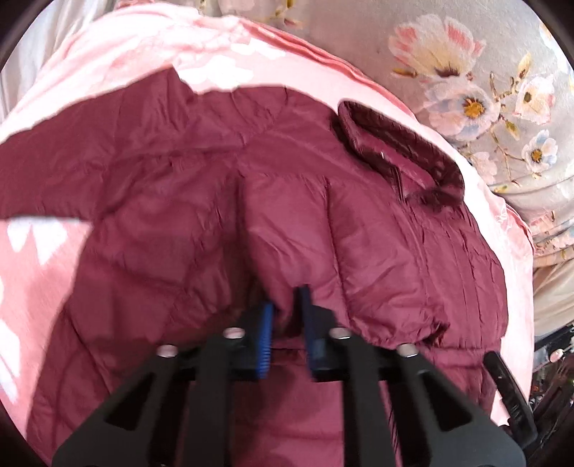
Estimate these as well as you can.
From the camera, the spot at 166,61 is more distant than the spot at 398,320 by 9.4 centimetres.
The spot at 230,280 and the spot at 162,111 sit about 16.9 centimetres from each other.
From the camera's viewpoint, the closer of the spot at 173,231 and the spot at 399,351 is the spot at 399,351.
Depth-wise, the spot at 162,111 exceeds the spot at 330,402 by 5.9 centimetres.
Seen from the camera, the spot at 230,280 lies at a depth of 12.8 centimetres.
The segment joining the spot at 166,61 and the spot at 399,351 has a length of 42.8 centimetres.
